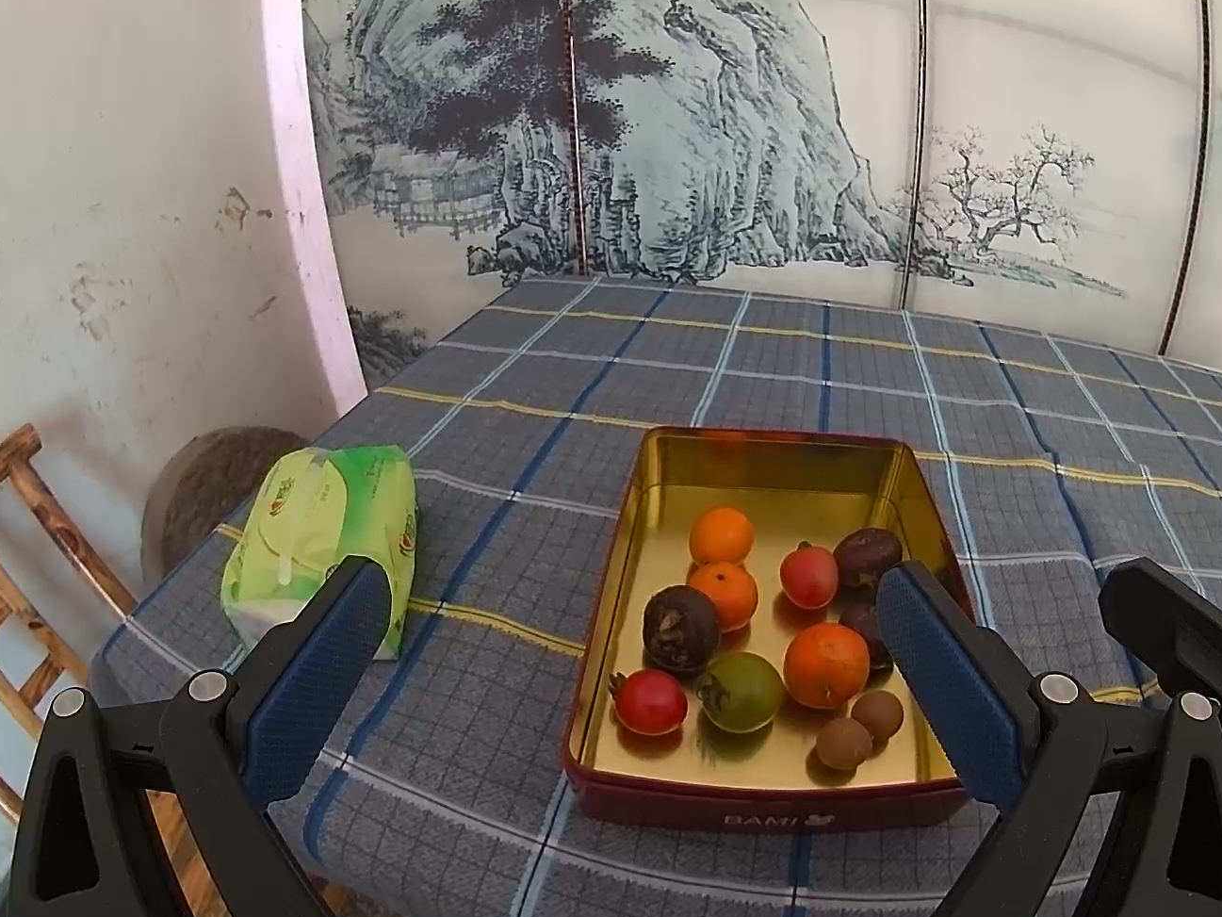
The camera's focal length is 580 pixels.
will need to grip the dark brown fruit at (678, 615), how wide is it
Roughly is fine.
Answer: It's about 36 millimeters across.
